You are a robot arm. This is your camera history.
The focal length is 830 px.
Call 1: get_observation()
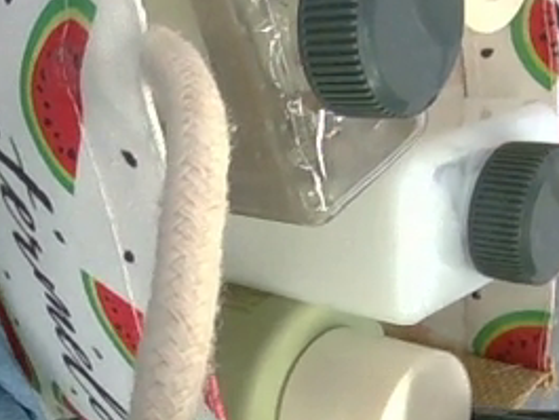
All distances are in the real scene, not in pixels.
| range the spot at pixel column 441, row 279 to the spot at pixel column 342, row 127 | 6.0 cm. |
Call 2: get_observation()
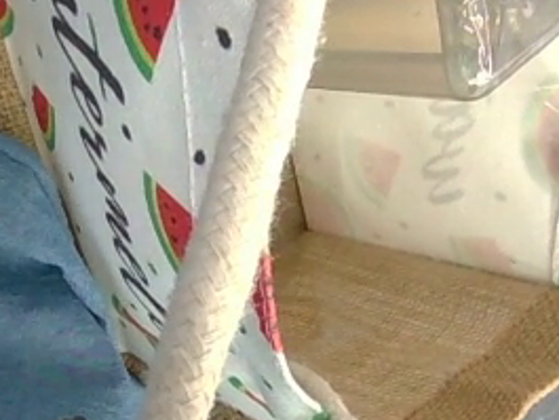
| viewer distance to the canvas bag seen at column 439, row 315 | 30.5 cm. |
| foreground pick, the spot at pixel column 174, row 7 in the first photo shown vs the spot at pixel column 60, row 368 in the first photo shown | The spot at pixel column 174, row 7 in the first photo shown. |
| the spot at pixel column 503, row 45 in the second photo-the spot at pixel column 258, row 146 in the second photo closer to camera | The spot at pixel column 258, row 146 in the second photo. |
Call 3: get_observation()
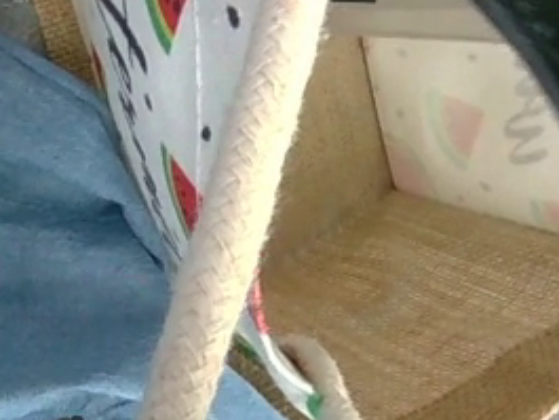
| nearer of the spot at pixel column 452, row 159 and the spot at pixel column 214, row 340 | The spot at pixel column 214, row 340. |
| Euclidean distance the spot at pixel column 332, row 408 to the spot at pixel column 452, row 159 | 18.5 cm. |
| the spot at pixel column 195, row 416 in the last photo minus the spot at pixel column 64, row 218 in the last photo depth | -14.2 cm. |
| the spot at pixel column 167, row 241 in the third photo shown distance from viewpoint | 22.5 cm. |
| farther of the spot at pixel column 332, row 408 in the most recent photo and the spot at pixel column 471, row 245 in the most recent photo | The spot at pixel column 471, row 245 in the most recent photo. |
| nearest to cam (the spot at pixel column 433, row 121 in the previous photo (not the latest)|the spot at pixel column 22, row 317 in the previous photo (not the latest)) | The spot at pixel column 22, row 317 in the previous photo (not the latest). |
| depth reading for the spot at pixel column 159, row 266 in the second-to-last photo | 21.4 cm. |
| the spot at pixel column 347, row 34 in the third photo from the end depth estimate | 15.2 cm. |
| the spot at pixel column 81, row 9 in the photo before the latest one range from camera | 20.0 cm. |
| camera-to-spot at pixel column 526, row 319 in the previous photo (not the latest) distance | 29.1 cm. |
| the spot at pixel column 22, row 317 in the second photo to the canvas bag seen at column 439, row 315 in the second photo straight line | 15.0 cm. |
